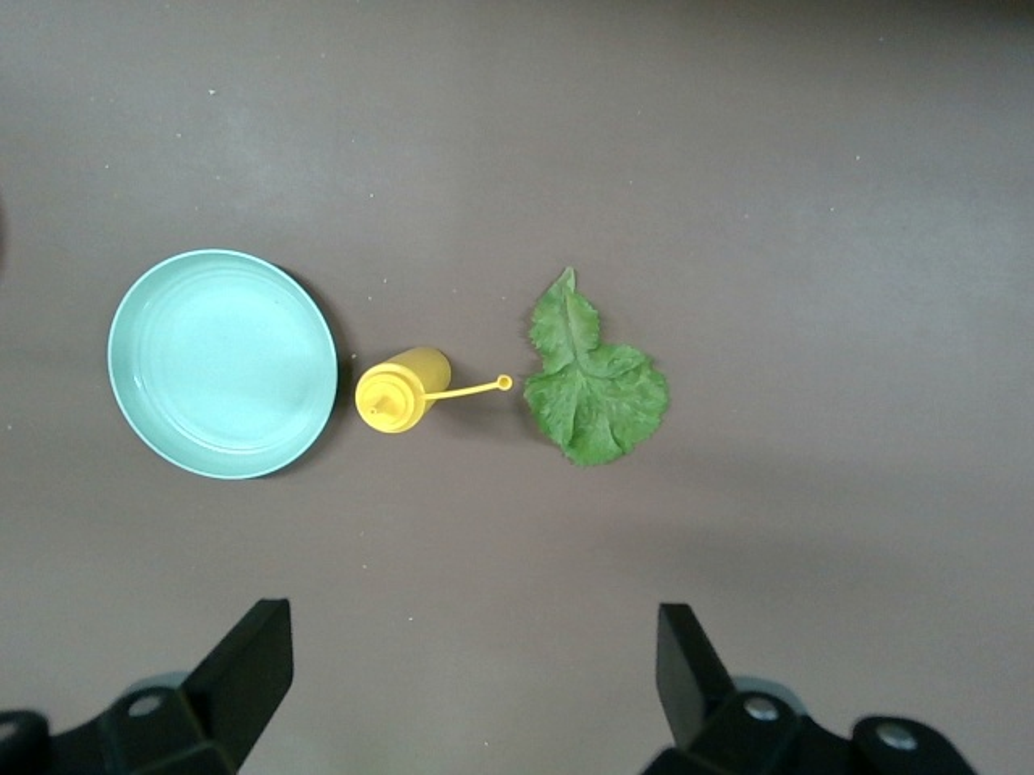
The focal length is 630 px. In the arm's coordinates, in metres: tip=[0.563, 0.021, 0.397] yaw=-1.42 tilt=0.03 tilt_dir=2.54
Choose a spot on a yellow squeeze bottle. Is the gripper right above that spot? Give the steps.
Yellow squeeze bottle: pixel (404, 386)
Going straight down, the gripper lands at: (513, 396)
Gap right in the picture ≈ -0.066 m
Gap up in the picture ≈ 0.029 m
Picture right, in the arm's axes = (cos(yaw), sin(yaw)) = (cos(-1.42), sin(-1.42)) = (0.150, -0.989)
Picture up, in the arm's axes = (-sin(yaw), cos(yaw)) = (0.989, 0.150)
Move = gap right × picture right + gap up × picture up = -0.066 × (0.150, -0.989) + 0.029 × (0.989, 0.150) = (0.019, 0.070) m
Target = tip + move = (0.563, 0.021) + (0.019, 0.070) = (0.582, 0.091) m
Length of the move = √(0.019² + 0.070²) = 0.073 m
Lined up (within 0.02 m)? 0.073 ≥ 0.02, so no
